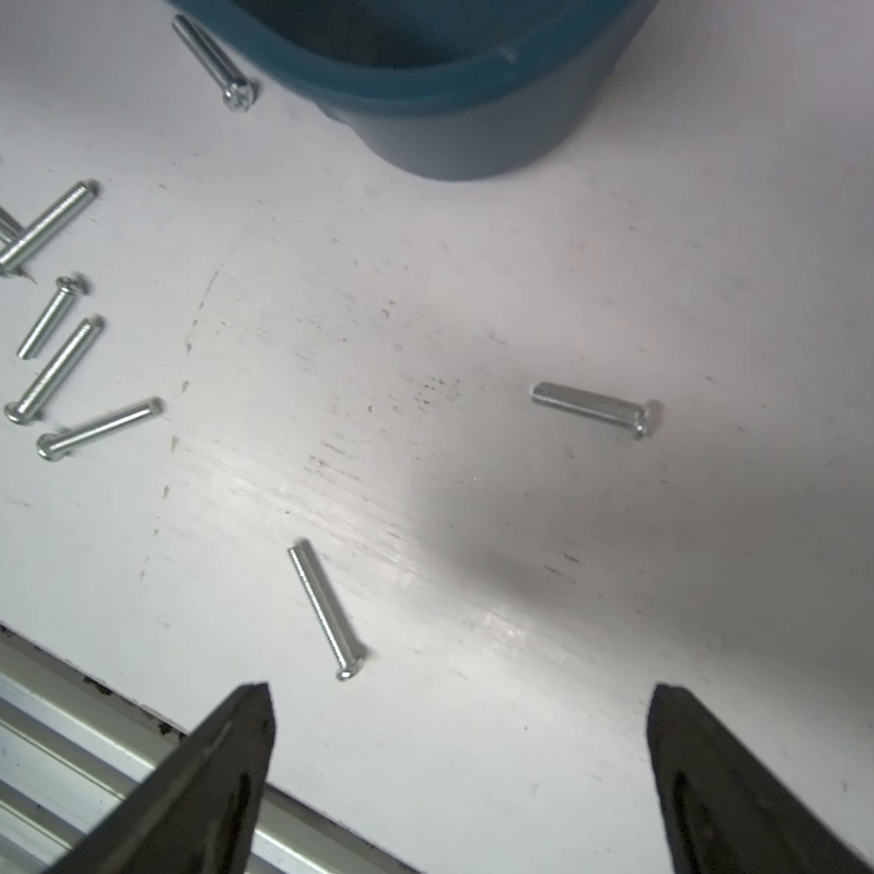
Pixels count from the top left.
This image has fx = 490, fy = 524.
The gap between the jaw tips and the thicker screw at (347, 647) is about 3.0 inches.
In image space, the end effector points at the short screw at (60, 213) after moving up.
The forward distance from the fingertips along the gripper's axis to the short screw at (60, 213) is 4.5 inches.
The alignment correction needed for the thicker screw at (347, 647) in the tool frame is 1.3 inches to the left and 1.7 inches down.
